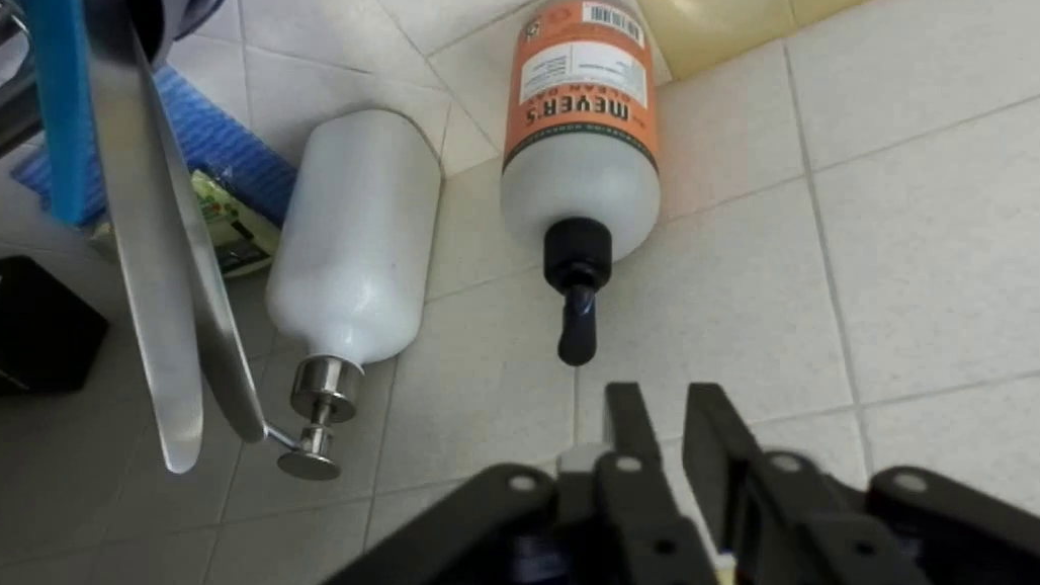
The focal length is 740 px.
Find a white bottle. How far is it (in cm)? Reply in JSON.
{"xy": [347, 275], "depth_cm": 34.7}
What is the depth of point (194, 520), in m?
0.419
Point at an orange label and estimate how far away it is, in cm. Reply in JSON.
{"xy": [582, 63], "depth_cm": 30.9}
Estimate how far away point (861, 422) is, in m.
0.249
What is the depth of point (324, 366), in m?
0.343
